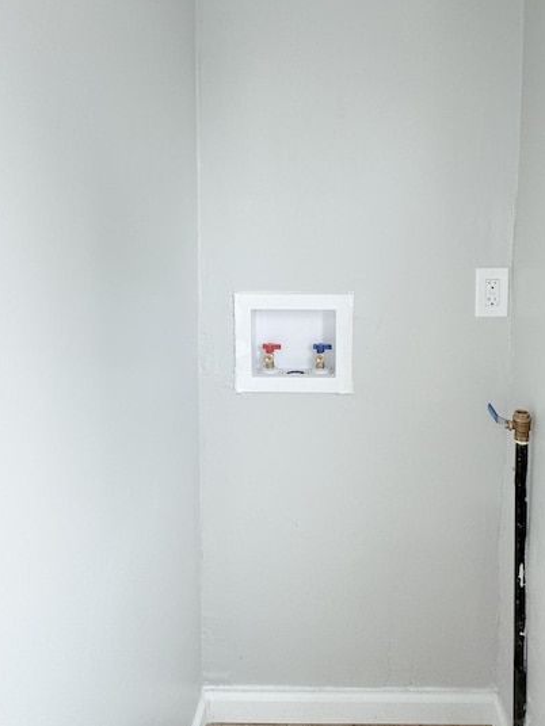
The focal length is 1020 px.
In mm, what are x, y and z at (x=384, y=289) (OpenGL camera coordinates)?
(257, 169, -2336)

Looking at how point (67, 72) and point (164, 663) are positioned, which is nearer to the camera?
point (67, 72)

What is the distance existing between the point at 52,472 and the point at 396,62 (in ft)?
4.55

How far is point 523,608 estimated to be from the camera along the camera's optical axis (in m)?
2.13

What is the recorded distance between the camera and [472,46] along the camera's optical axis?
7.34ft

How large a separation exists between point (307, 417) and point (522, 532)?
0.58 m

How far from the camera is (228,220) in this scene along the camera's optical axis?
2.32m

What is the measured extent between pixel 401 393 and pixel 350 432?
0.15 meters

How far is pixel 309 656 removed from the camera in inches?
99.4

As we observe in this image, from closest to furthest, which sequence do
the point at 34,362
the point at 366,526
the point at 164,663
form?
1. the point at 34,362
2. the point at 164,663
3. the point at 366,526

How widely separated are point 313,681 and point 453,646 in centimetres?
36

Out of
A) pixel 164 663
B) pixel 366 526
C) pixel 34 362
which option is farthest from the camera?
pixel 366 526

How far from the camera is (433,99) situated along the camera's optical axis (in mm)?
2260

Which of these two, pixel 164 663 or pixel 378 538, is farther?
pixel 378 538

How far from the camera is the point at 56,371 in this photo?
4.15 feet

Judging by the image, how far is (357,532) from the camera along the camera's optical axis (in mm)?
2455

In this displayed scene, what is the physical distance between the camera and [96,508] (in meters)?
1.47

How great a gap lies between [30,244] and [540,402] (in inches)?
48.4

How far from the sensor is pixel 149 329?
1824 mm

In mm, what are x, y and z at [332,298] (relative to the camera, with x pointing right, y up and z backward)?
(139, 147, -2341)

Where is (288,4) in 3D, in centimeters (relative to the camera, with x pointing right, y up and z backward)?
(3, 78, -224)

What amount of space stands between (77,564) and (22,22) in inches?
27.1

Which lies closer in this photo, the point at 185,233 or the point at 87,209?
the point at 87,209
